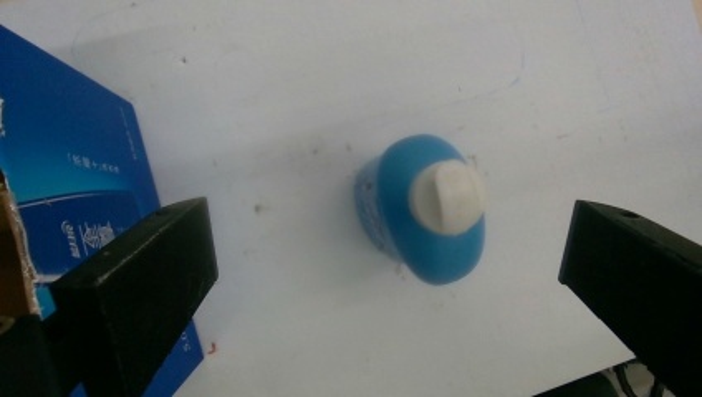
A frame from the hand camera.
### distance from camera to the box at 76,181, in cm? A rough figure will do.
approx. 22 cm

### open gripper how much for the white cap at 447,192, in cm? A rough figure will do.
approx. 3 cm

